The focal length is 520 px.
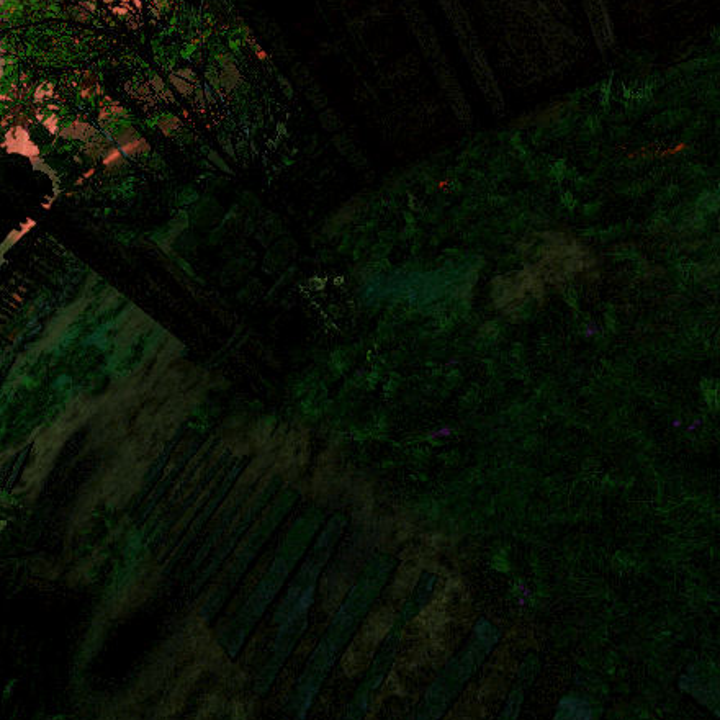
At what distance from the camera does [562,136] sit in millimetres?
6036

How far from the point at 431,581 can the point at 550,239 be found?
3416mm

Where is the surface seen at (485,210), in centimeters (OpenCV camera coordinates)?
(141, -168, 612)

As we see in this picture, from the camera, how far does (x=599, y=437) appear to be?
3.55 metres

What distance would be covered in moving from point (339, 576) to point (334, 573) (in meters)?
0.07

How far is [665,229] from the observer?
14.7 ft

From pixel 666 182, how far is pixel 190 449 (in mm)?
6006

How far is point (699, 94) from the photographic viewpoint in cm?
519

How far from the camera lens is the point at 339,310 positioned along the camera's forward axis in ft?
19.9

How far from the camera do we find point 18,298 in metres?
22.8

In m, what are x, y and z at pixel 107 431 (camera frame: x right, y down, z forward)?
(-4.45, 1.27, 8.96)

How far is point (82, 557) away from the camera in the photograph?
679 cm

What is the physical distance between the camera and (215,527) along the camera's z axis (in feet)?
18.3

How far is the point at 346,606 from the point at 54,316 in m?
14.8

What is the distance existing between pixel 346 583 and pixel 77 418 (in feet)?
26.6

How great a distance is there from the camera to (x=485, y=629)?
3326mm

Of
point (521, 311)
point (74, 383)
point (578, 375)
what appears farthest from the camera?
point (74, 383)

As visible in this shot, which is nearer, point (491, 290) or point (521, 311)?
point (521, 311)

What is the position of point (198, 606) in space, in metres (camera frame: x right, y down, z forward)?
(-1.60, 2.43, 4.97)

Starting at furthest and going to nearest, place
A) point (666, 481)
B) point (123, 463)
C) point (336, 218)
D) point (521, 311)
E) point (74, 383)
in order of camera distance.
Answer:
point (74, 383) → point (336, 218) → point (123, 463) → point (521, 311) → point (666, 481)

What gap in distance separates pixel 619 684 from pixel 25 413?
13.4 metres

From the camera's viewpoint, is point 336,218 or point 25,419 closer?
point 336,218

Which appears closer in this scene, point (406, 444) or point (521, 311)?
point (406, 444)
